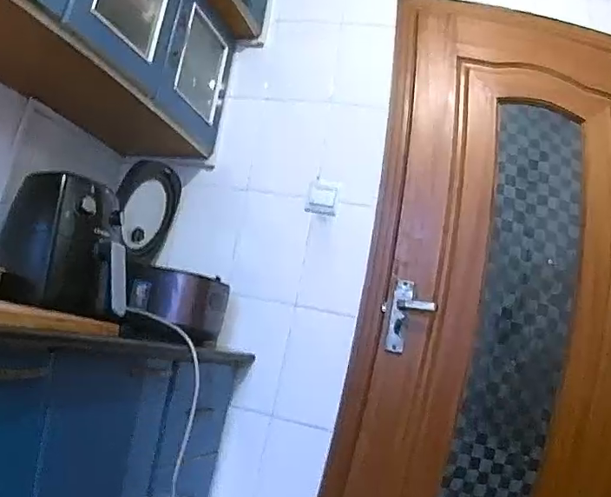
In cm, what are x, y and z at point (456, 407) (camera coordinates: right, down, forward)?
(38.7, 36.9, 125.4)

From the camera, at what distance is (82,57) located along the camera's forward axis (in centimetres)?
96.4

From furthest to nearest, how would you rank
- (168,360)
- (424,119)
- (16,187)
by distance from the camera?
(424,119), (16,187), (168,360)

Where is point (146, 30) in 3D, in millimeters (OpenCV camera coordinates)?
(-328, -514, 1126)

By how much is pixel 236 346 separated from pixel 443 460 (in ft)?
2.043

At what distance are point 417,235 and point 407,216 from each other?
0.056 m

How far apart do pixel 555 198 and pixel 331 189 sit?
614mm

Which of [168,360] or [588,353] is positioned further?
[588,353]

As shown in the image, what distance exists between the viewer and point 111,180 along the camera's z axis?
5.064ft

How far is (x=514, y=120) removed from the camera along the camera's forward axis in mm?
1394

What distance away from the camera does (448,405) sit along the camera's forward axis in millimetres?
1259

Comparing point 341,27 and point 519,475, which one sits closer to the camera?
point 519,475

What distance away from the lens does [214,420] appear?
1.278 metres

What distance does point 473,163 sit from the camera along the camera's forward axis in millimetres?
1381

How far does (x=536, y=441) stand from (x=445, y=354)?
1.077 feet

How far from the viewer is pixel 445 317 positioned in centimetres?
130.7

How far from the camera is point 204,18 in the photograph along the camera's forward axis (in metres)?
1.388

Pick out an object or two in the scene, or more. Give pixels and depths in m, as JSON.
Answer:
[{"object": "brown wooden door", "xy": [513, 341], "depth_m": 1.275}, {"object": "black air fryer", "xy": [62, 241], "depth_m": 0.927}]
